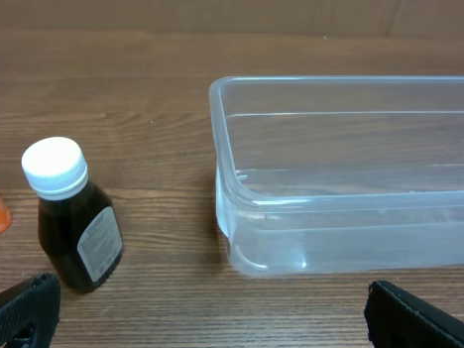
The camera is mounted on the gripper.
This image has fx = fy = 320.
If the photo were a map with north at the top, would the dark bottle at (x=79, y=236) be south of the white cap at (x=54, y=162)?

Yes.

If the gripper and the white cap at (x=54, y=162) were listed in the camera's left-to-right order, would the white cap at (x=54, y=162) come first?

Yes.

Printing this photo line by line beginning at the top, would the dark bottle at (x=79, y=236) start printing later than the white cap at (x=54, y=162)?

Yes.

Suppose someone pokes the dark bottle at (x=79, y=236) so it slides right in the picture; does it go toward the centre or away from the centre of the frame?

Toward the centre.

